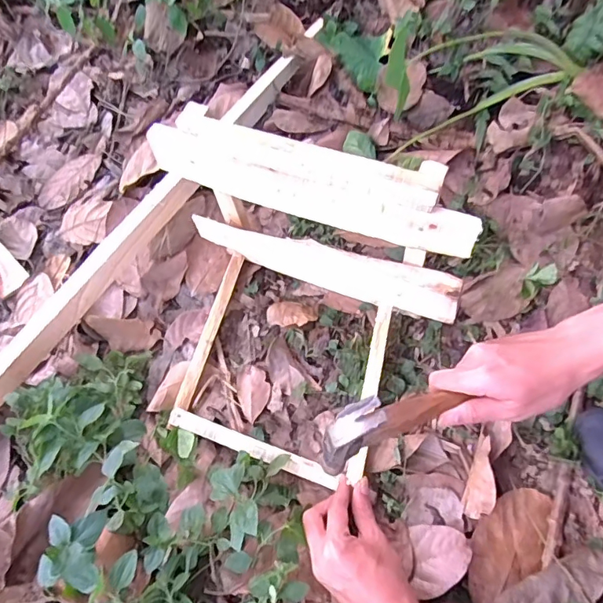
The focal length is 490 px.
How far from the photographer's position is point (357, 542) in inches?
18.63

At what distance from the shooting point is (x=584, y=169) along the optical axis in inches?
25.06

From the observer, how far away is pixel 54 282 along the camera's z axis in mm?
714

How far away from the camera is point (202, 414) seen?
60.7 centimetres

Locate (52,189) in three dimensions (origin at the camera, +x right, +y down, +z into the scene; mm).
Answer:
(-405, -182, 806)

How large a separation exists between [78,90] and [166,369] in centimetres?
58.4

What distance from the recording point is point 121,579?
17.83 inches

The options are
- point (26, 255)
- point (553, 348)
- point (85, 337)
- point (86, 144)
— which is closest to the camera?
point (553, 348)

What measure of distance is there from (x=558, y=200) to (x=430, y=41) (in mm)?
323

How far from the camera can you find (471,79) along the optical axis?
720 millimetres

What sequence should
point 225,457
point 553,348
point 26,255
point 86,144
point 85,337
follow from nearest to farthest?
point 553,348 < point 225,457 < point 85,337 < point 26,255 < point 86,144

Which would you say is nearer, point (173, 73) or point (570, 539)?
point (570, 539)

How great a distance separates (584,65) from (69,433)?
0.775 m

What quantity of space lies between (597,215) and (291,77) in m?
0.488

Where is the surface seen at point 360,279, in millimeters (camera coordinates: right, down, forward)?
(71, -27, 594)

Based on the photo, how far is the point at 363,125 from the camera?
74.2cm

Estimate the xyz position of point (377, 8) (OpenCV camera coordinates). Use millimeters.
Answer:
(125, -484, 817)

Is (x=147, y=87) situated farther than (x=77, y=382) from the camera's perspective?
Yes

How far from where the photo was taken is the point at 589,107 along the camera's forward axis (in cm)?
62.3

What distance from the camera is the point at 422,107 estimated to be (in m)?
0.744

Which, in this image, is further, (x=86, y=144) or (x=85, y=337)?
(x=86, y=144)

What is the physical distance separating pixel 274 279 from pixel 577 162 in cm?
42.6

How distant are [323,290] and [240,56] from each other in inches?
18.78
